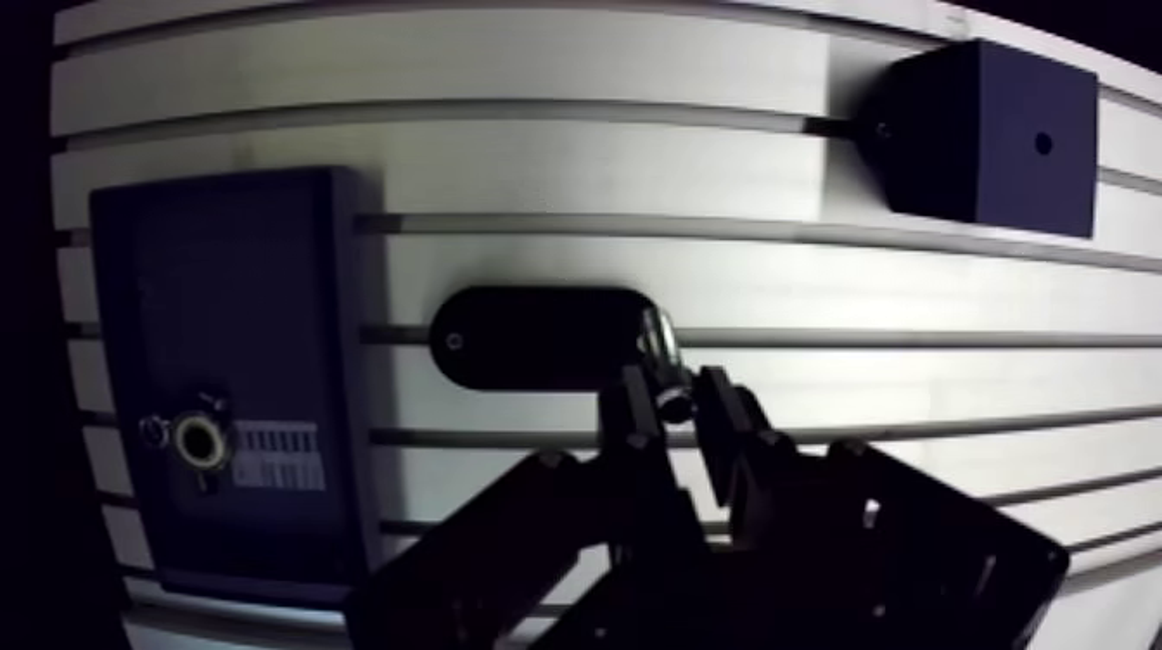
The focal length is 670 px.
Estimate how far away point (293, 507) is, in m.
0.306
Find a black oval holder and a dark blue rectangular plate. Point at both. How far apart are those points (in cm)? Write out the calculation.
Black oval holder: at (526, 334), depth ≈ 28.0 cm
Dark blue rectangular plate: at (234, 372), depth ≈ 28.9 cm
Difference across the image ≈ 14.2 cm
Depth difference = 28.9 − 28.0 = 0.9 cm
Straight-line distance = √(difference across the image² + depth difference²) = √(14.2² + 0.9²) = 14.2 cm
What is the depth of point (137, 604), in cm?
32.8
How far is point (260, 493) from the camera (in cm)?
30.3
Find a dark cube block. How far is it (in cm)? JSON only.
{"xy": [986, 135], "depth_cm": 20.8}
